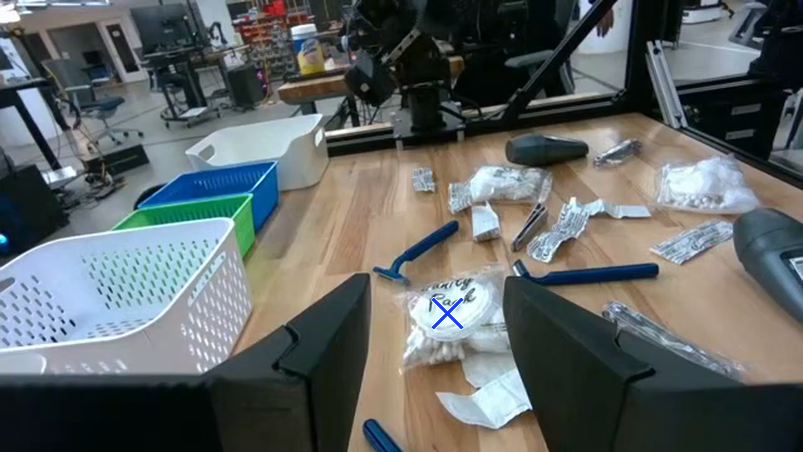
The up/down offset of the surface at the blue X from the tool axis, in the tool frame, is 95 millimetres down.
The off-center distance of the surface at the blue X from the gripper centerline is 19 millimetres right.
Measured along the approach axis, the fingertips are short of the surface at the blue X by 149 millimetres.
